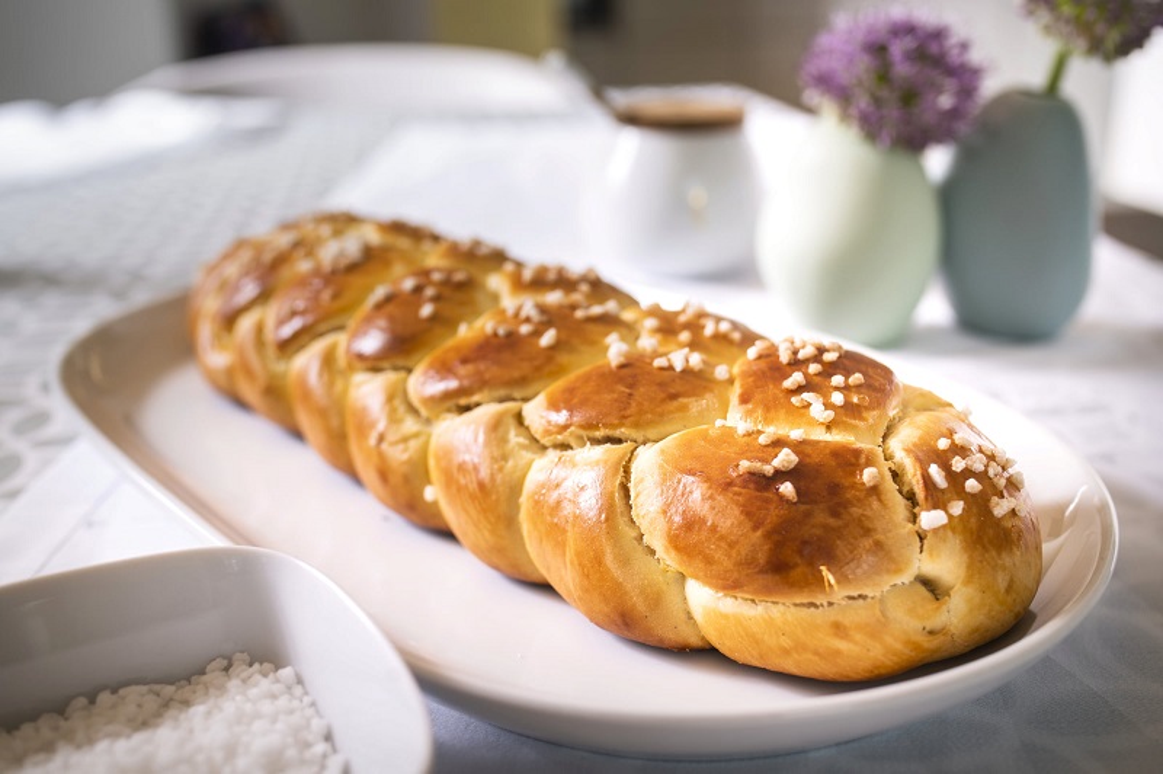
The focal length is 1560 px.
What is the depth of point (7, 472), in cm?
62.4
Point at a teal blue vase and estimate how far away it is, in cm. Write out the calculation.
Position in the image: (1019, 217)
Opposite edges: (1011, 336), (1028, 92)
Span in the image = sqrt((1028 - 1011)^2 + (336 - 92)^2) = 245 px
Actual span ≈ 10.8 cm
Depth = focal length * actual span / span in the image = 1560 * 10.8 / 245 = 68.8 cm
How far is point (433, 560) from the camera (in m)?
0.547
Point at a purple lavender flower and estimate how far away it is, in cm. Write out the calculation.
Position in the image: (894, 79)
Opposite edges: (804, 57), (977, 101)
Span in the image = sqrt((977 - 804)^2 + (101 - 57)^2) = 179 px
Actual span ≈ 7.6 cm
Depth = focal length * actual span / span in the image = 1560 * 7.6 / 179 = 66.2 cm
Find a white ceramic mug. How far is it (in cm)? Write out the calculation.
Position in the image: (676, 191)
Opposite edges: (644, 272), (710, 104)
Span in the image = sqrt((710 - 644)^2 + (272 - 104)^2) = 180 px
Actual span ≈ 9.1 cm
Depth = focal length * actual span / span in the image = 1560 * 9.1 / 180 = 78.9 cm
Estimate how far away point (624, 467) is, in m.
0.499
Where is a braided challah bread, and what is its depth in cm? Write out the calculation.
Position in the image: (631, 447)
Opposite edges: (195, 290), (1032, 592)
Span in the image = sqrt((1032 - 195)^2 + (592 - 290)^2) = 890 px
Actual span ≈ 29.0 cm
Depth = focal length * actual span / span in the image = 1560 * 29.0 / 890 = 50.8 cm
